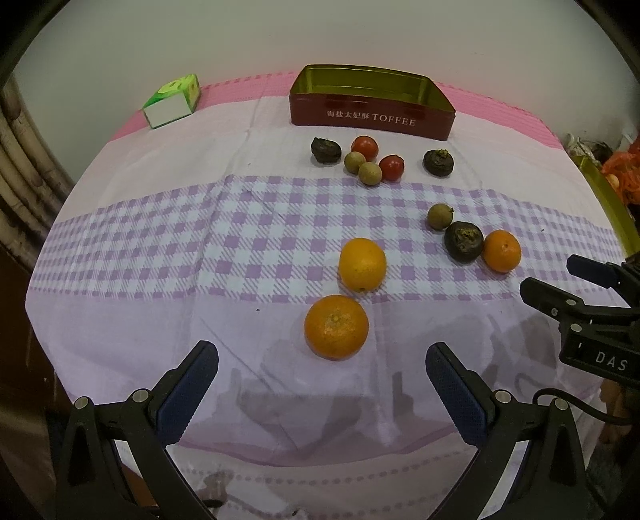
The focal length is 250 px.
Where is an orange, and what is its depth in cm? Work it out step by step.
Position in the image: (336, 322)
Edges: (308, 341), (365, 312)
Apparent size = sqrt((365 - 308)^2 + (341 - 312)^2) = 64 px
Real size: about 4.0 cm
Distance = focal length * real size / apparent size = 250 * 4.0 / 64 = 15.6 cm
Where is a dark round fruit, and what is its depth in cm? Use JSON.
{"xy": [463, 237], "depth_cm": 18.4}
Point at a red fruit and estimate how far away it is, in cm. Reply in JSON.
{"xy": [392, 167], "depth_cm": 22.7}
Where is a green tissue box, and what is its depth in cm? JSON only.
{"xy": [174, 100], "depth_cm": 31.5}
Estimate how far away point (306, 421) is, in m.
0.142
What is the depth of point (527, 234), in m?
0.211
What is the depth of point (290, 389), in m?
0.152
